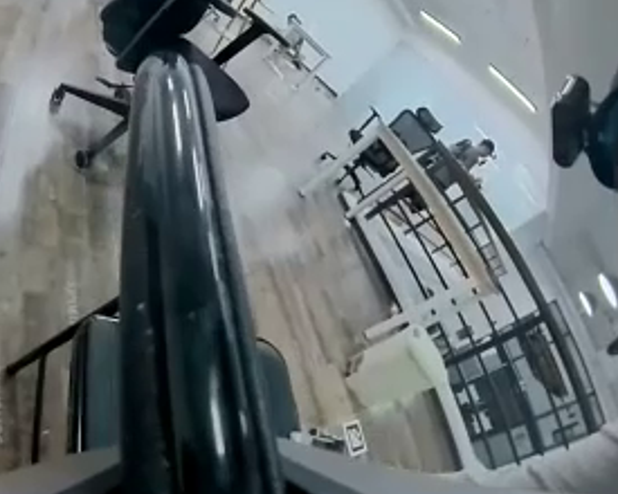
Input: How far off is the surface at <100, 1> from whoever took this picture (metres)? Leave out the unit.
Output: 2.114
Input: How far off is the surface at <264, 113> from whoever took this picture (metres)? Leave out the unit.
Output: 3.325
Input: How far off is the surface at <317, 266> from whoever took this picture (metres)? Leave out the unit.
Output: 2.179
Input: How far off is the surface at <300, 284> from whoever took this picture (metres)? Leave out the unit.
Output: 1.858
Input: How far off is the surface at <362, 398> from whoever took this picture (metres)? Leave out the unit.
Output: 1.726
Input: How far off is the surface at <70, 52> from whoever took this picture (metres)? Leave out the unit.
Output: 1.396
